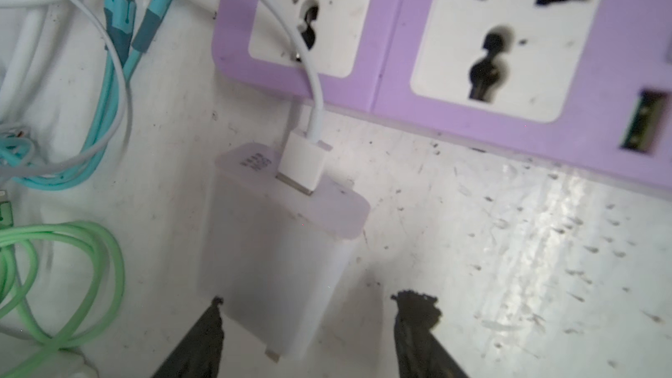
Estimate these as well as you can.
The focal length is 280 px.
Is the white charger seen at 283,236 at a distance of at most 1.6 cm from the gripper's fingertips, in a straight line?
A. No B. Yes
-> A.
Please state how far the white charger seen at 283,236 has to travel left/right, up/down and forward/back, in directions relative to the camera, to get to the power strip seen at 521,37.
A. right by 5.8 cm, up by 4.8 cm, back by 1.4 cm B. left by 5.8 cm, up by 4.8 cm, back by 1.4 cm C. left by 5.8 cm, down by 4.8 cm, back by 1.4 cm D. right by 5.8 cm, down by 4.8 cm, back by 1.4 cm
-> A.
